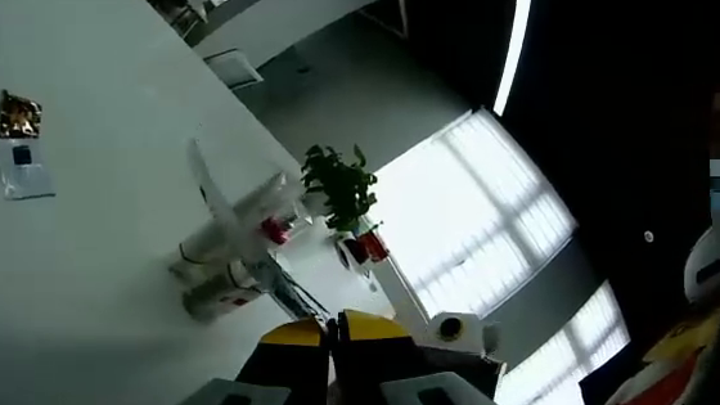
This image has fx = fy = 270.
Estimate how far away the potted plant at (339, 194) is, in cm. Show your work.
Real size: about 32.8 cm
Edge pixels: (339, 153), (339, 230)
Apparent size = 230 - 153 = 77 px
Distance = focal length * real size / apparent size = 270 * 32.8 / 77 = 115.0 cm
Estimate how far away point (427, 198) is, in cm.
254.0
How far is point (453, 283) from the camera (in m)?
2.204
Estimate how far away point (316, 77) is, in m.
3.323
